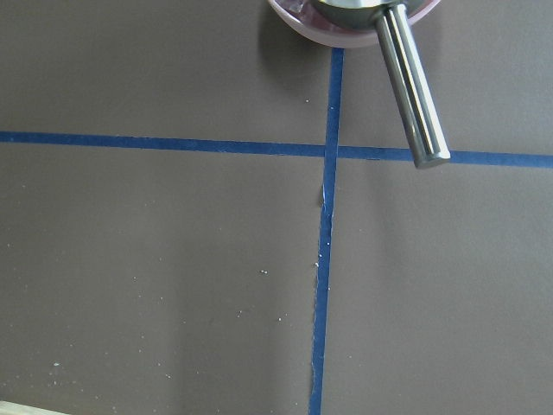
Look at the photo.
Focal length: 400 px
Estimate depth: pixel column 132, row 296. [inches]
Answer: Pixel column 132, row 296 sits about 13.8 inches away.
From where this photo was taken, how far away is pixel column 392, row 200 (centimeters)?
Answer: Roughly 32.9 centimeters.
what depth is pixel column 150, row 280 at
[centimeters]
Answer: That's 35.0 centimeters.
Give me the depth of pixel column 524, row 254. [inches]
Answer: 12.5 inches or so.
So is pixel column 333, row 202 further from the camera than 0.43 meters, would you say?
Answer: No.
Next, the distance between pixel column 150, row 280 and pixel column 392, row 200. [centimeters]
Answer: They're about 21.8 centimeters apart.
